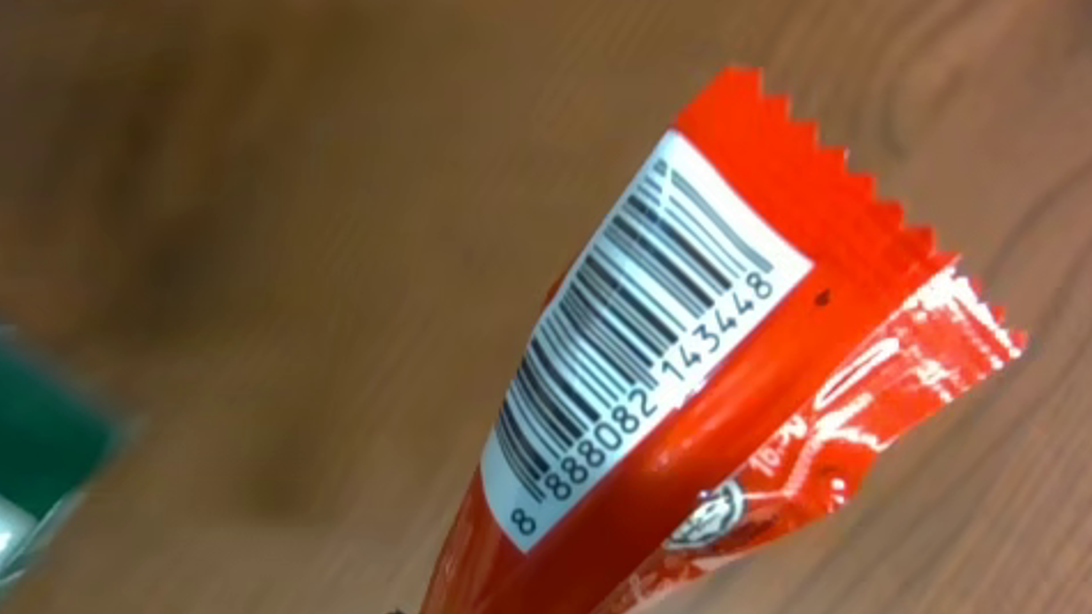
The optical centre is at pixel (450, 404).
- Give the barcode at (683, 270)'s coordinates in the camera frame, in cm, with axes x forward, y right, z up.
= (6.6, 2.1, 1.2)
